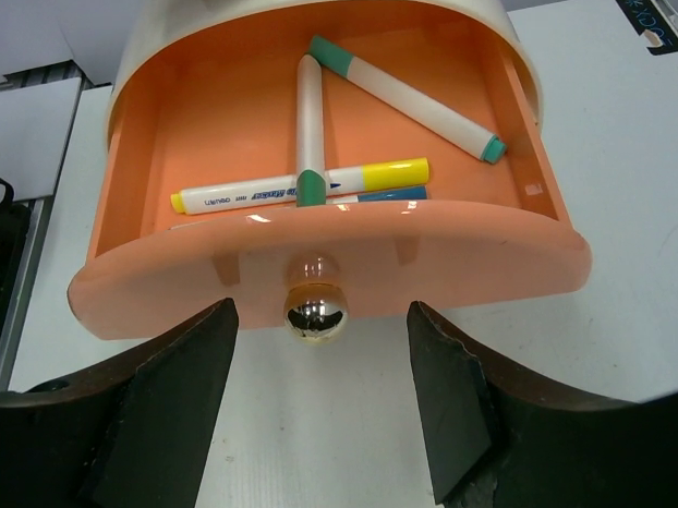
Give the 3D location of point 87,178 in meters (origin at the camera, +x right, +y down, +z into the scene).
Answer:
(-0.282, -0.085, 0.477)

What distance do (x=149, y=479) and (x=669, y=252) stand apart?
0.416 metres

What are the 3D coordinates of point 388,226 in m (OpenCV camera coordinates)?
(0.014, -0.008, 0.118)

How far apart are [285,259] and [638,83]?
0.480 meters

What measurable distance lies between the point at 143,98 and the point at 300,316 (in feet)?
0.519

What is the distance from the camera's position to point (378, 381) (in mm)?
335

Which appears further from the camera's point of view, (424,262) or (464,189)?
(464,189)

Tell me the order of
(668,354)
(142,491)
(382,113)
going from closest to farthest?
(142,491), (382,113), (668,354)

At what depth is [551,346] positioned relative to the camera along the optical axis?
0.330m

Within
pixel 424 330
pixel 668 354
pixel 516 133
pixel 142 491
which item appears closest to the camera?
pixel 142 491

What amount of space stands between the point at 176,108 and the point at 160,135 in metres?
0.020

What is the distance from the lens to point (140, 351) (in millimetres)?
95

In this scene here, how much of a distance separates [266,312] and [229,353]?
3.0cm

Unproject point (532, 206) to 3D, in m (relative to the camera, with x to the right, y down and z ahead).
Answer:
(0.082, -0.020, 0.180)

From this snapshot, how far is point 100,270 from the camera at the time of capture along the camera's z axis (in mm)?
139

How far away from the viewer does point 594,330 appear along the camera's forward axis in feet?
1.086

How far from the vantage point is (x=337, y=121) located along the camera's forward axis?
22.0cm

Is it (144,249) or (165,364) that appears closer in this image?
(165,364)

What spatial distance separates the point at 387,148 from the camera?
0.210 m

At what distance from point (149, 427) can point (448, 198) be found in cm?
15.4

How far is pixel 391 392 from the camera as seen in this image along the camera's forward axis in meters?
0.329

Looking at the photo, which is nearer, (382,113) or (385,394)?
(382,113)

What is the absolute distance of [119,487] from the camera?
0.072 metres
